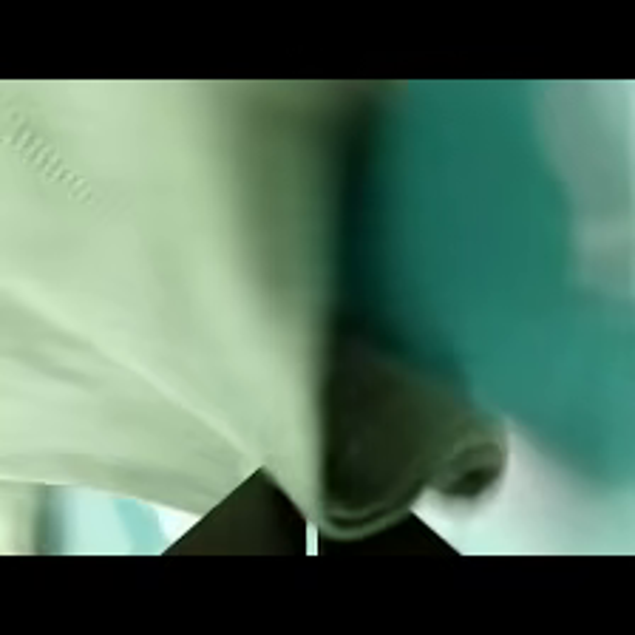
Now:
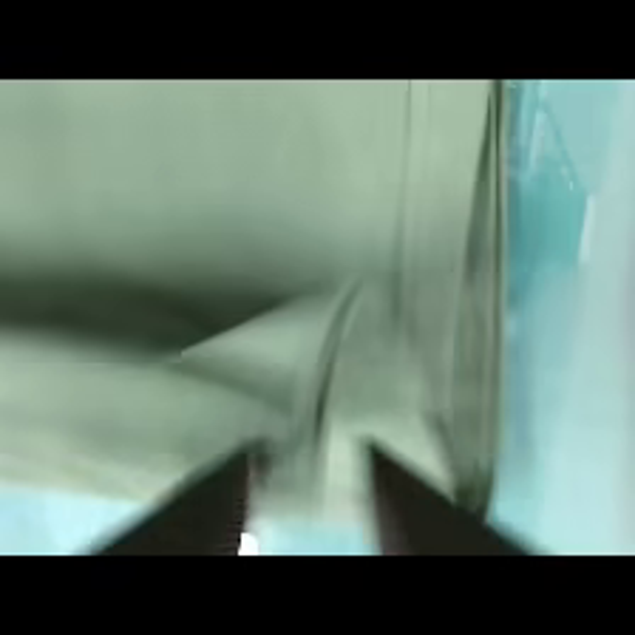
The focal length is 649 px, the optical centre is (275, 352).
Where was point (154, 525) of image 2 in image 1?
on the gripper
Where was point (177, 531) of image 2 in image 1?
on the gripper
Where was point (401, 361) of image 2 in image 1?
out of view
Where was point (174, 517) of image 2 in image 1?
on the gripper
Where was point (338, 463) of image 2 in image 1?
out of view
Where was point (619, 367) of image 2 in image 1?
out of view
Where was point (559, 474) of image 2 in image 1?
out of view
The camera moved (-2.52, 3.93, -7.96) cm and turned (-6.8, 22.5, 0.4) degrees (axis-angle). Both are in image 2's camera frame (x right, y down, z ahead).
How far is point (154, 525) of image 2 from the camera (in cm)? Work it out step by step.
In image 1: it moves with the camera, so can't triangulate
Estimated depth ~ 11.6 cm
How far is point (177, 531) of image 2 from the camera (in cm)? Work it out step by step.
In image 1: it moves with the camera, so can't triangulate
Estimated depth ~ 11.3 cm
